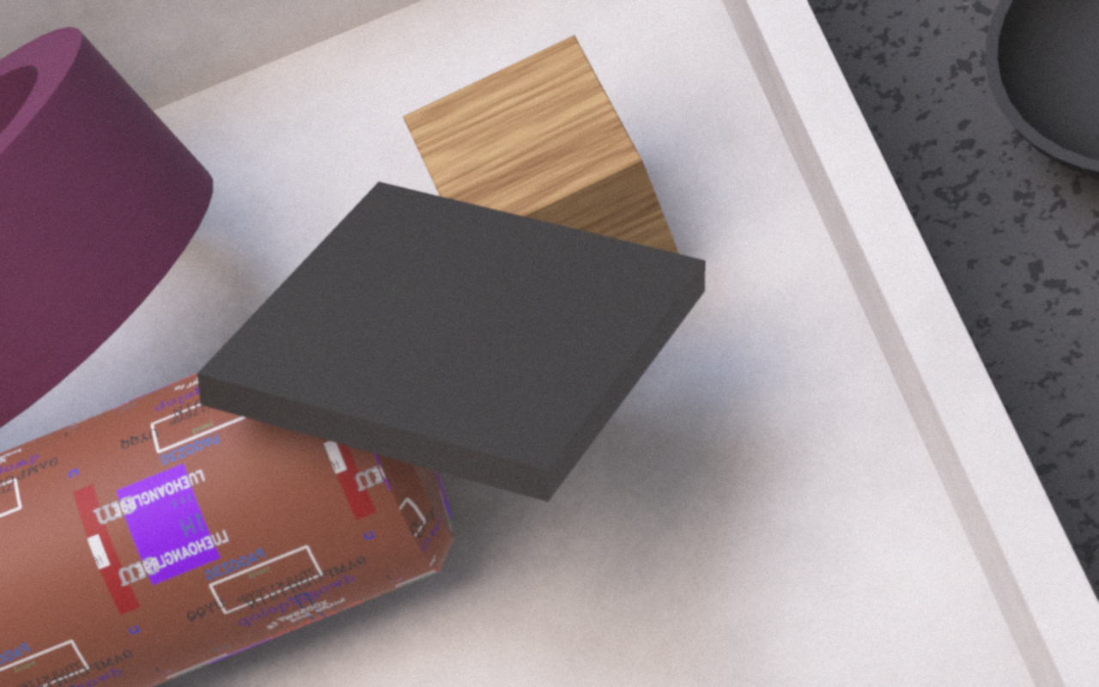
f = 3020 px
Q: How far does the camera sit from the tile near (456, 338) (mm)? A rough figure will do. Leave out the unit.
A: 650
Q: Between point (77, 255) and point (337, 65), what's closest to the camera?
A: point (77, 255)
Q: Find the depth of point (930, 317). [mm] A rough figure will do. Leave out the unit.
A: 615
Q: Tell me the distance from the viewpoint to point (603, 3). [mm] A rough figure will do. Leave out the unit.
A: 793
Q: From the camera, how far is point (474, 495) (mm)? A rough figure will do. Leave out the unit.
A: 710
